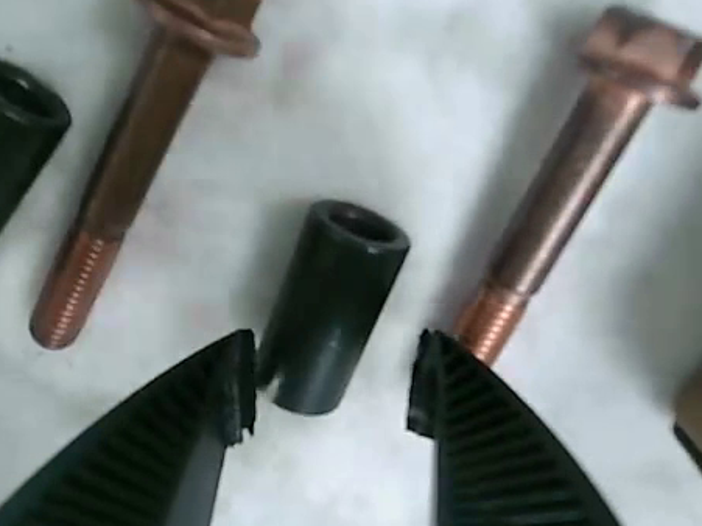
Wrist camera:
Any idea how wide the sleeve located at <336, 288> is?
about 18 mm
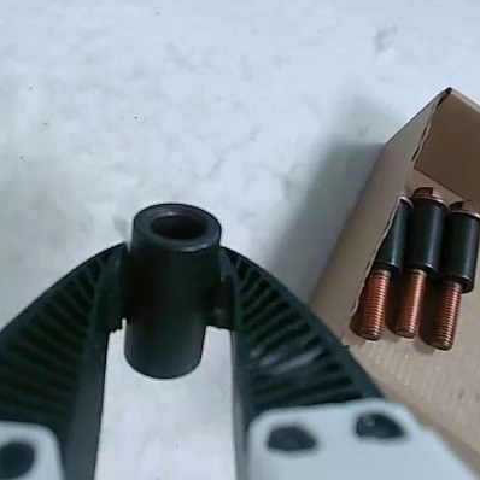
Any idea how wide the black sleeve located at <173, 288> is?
about 22 mm
